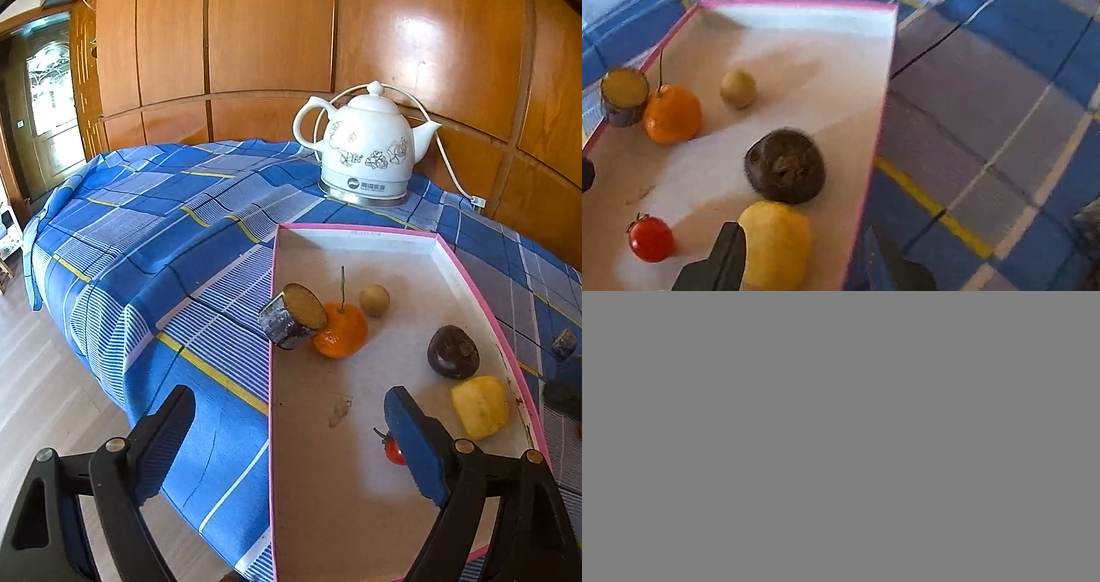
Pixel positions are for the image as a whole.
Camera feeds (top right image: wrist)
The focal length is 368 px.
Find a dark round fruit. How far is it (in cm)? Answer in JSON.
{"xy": [786, 166], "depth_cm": 19.4}
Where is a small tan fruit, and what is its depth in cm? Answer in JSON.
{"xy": [738, 89], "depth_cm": 24.9}
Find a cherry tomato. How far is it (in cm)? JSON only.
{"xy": [650, 238], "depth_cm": 17.9}
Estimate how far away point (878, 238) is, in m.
0.105
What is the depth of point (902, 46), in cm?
28.3
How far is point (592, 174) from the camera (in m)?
0.167
